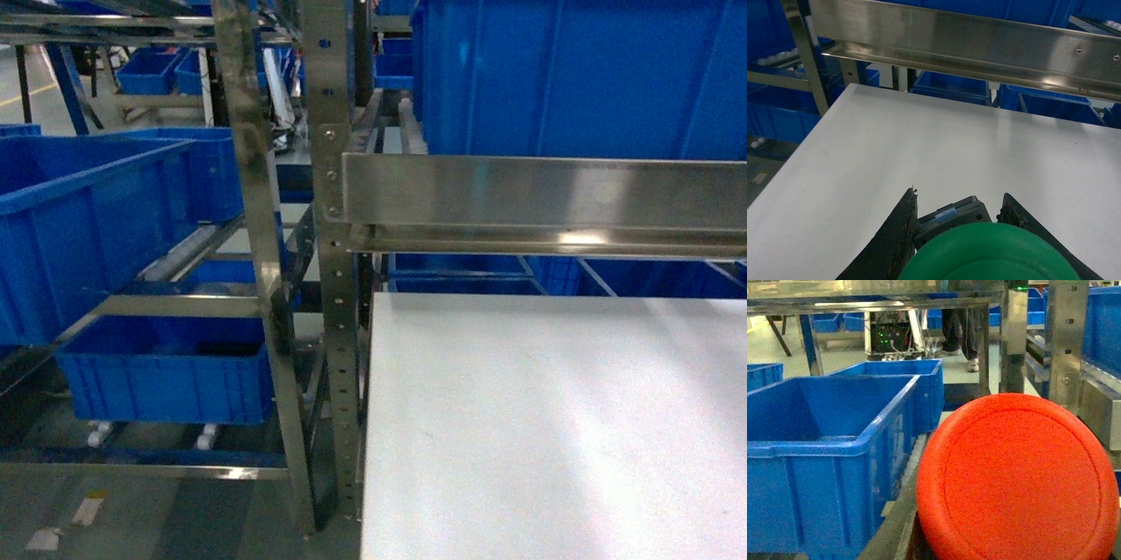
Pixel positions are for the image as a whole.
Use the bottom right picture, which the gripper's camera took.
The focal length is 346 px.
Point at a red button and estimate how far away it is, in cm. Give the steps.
Position in the image: (1017, 483)
Edges: (917, 484), (1117, 484)
Size in pixels = 1117 − 917 = 200 px
True size ≈ 3.9 cm
Depth = focal length × true size / size in pixels = 346 × 3.9 / 200 = 6.7 cm
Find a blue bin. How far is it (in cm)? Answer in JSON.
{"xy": [790, 455], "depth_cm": 42.6}
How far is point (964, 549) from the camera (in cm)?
6.1
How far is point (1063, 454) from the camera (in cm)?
6.7
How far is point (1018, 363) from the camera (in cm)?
55.8
